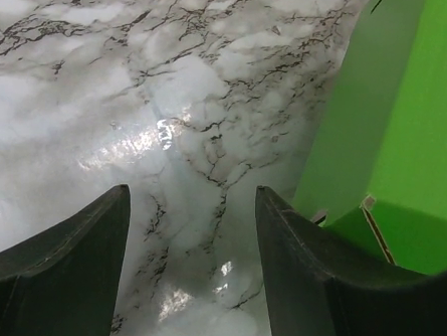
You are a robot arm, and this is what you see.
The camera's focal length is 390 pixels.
Going straight from the box at (x=417, y=102) to the spot at pixel (x=5, y=210) covers 155 mm.
Going straight from the spot at pixel (x=140, y=125) to the spot at pixel (x=415, y=265) covers 134 mm.
Going straight from the spot at pixel (x=221, y=259) to the spot at pixel (x=171, y=83) covers 93 mm.
Going straight from the spot at pixel (x=157, y=12) to the spot at pixel (x=185, y=97) covers 48 mm.
